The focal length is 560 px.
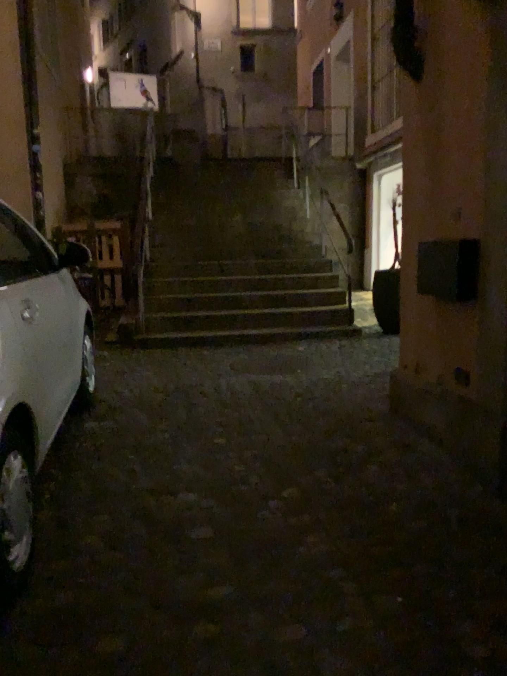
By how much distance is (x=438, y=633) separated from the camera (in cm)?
170

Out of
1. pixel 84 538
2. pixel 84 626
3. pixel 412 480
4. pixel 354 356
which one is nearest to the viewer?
pixel 84 626

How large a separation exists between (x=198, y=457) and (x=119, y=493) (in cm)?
50

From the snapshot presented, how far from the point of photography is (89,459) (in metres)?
2.95

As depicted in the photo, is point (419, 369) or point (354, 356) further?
point (354, 356)

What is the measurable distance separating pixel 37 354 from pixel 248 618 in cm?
134

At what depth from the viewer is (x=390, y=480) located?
8.63ft

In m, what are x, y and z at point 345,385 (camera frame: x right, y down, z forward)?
(0.67, 0.40, 4.00)

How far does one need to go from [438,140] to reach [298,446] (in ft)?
5.88

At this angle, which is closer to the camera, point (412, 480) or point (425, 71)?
point (412, 480)

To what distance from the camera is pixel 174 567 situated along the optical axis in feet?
6.66

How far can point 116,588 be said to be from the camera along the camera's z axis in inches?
75.9

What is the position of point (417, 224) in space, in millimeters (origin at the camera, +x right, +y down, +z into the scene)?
(952, -613, 3207)

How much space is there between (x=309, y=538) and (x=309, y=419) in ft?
4.09

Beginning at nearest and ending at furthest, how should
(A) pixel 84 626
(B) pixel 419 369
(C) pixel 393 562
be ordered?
(A) pixel 84 626 → (C) pixel 393 562 → (B) pixel 419 369

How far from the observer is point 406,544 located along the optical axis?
213 centimetres

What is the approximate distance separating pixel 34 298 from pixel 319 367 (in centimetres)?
261

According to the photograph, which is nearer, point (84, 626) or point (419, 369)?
point (84, 626)

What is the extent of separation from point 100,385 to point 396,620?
2.92 m

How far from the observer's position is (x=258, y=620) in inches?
69.4

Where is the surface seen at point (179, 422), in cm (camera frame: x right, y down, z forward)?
(-45, 56, 340)

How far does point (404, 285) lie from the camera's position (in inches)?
134

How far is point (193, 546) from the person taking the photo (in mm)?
2154
